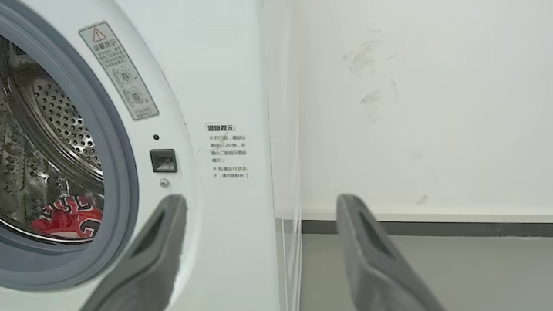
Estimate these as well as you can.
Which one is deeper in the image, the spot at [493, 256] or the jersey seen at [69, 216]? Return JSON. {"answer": "spot at [493, 256]"}
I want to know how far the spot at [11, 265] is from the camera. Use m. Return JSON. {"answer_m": 0.44}
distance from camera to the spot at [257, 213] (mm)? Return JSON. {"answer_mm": 338}
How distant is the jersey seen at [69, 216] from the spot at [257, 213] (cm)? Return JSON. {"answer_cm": 42}
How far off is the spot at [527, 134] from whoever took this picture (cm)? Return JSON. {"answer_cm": 89}
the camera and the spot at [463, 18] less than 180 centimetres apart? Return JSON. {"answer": true}
